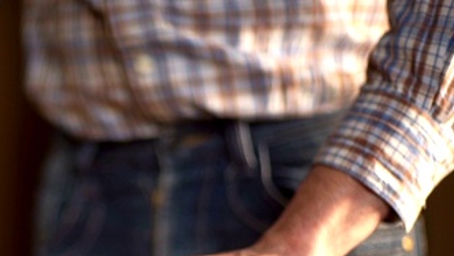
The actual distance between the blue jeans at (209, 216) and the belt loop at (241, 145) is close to 0.08 m.
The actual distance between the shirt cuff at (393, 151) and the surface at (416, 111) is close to 0.04 m.
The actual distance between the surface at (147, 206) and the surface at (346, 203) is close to 0.29 m.
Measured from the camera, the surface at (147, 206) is 1.64 m away.
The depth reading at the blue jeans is 1.60 m.
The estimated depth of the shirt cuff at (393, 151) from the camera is 1.39 m.
